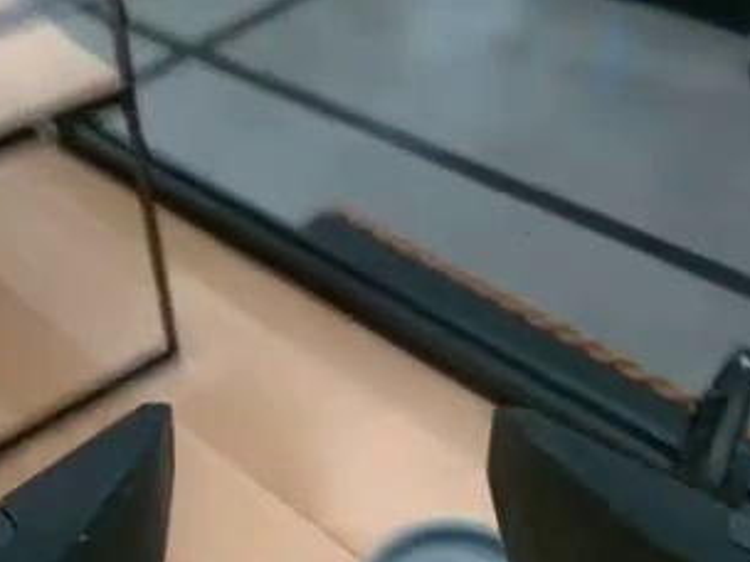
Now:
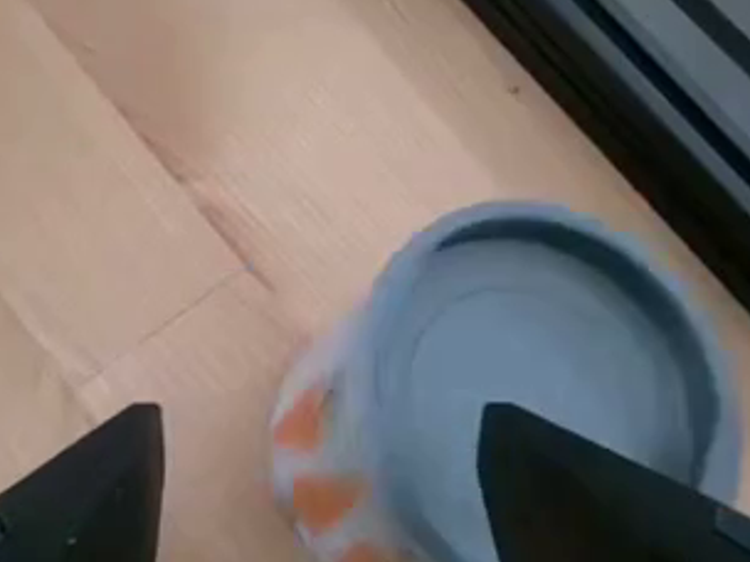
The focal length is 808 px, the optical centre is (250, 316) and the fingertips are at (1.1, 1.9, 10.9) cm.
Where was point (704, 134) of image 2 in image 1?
[608, 421]
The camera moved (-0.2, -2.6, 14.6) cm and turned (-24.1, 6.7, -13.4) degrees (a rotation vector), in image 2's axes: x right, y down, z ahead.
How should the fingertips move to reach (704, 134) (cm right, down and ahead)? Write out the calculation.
Same point in image 1: (608, 421)
Lens distortion: small
Without the rotation = (608, 421) rotated by (24.1, -6.7, 13.4) degrees = (511, 149)
Parallax in x = 511 - 704 = -193 px
Pixels from centre = 511 - 250 = 261 px
Depth = (focal length * move right - pixels from centre * move ahead) / parallax = (808 * (-0.2) - 261 * 14.6) / (-193) = (-161.6 - 3810.6) / (-193) = -3972.2 / (-193) = 20.6 cm
Right of the camera = (x - centre x) * depth / focal length = (704 - 250) * 20.6 / 808 = 11.6 cm
Down from the camera = (y - centre y) * depth / focal length = (134 - 316) * 20.6 / 808 = -4.6 cm
From the fingertips = (right, down, depth) - fingertips = (11.6, -4.6, 20.6) - (1.1, 1.9, 10.9) = (10.5, -6.5, 9.7) cm
Would the fingertips close on that exact spot? no
